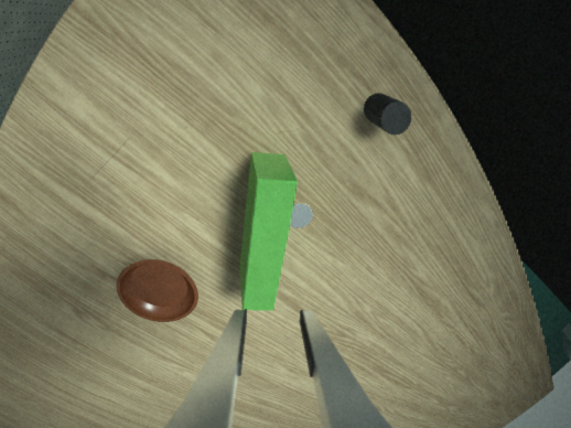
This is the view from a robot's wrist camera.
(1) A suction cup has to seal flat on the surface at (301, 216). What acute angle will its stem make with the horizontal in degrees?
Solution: 90°
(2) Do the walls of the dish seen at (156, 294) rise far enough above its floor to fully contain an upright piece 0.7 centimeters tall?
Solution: yes
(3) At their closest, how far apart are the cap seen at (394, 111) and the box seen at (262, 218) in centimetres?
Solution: 6.6 centimeters
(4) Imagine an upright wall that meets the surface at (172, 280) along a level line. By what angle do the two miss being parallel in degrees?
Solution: 90°
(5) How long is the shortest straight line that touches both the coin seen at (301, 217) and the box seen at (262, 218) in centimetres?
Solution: 0.8 centimeters
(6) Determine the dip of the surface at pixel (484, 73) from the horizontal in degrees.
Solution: 90°
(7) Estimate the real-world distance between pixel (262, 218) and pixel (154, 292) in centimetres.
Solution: 14.8 centimeters
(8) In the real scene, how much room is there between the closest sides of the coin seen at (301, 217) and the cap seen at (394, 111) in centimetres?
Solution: 8.1 centimeters
